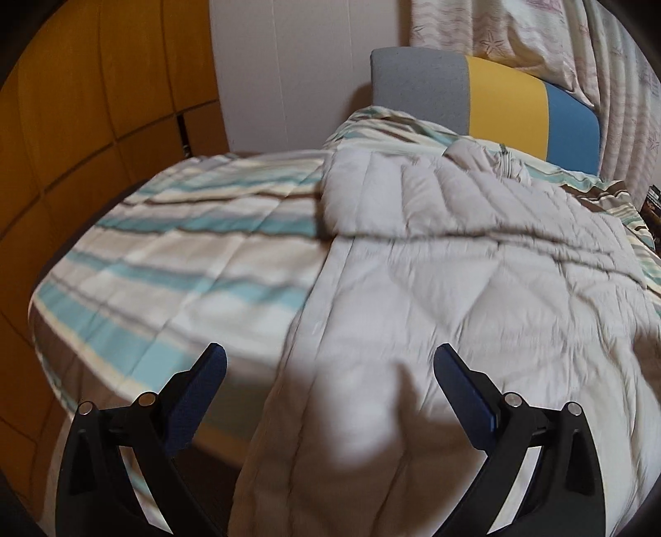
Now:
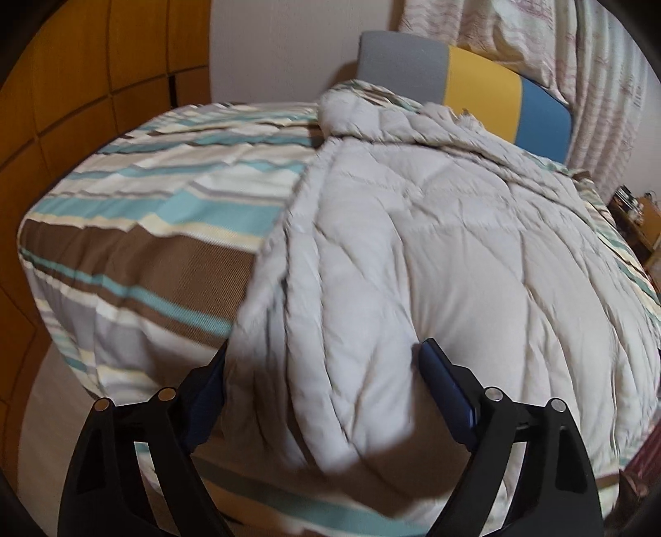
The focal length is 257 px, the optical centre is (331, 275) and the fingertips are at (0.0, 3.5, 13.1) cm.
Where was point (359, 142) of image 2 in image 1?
[374, 247]
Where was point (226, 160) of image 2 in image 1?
[213, 272]
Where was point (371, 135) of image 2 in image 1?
[391, 232]
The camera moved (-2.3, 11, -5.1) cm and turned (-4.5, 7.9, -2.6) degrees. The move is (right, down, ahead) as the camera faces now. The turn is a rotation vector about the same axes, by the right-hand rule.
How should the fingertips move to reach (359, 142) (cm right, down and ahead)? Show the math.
In image 1: (374, 247)
Lens distortion: too large to triangulate
Depth by eye ≈ 25.0 cm
Right of the camera ≈ 3.0 cm
Down from the camera ≈ -14.4 cm
Offset = (right, down, depth) - fingertips = (3.0, -14.4, 25.0) - (0.0, 3.5, 13.1) = (3.0, -17.9, 11.9) cm
Between the fingers? no
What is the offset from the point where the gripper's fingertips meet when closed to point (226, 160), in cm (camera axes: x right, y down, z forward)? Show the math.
In image 1: (213, 272)
Lens distortion: too large to triangulate
Depth by eye ≈ 26.8 cm
Right of the camera ≈ -12.6 cm
Down from the camera ≈ -13.8 cm
Offset = (right, down, depth) - fingertips = (-12.6, -13.8, 26.8) - (0.0, 3.5, 13.1) = (-12.6, -17.3, 13.7) cm
Between the fingers? no
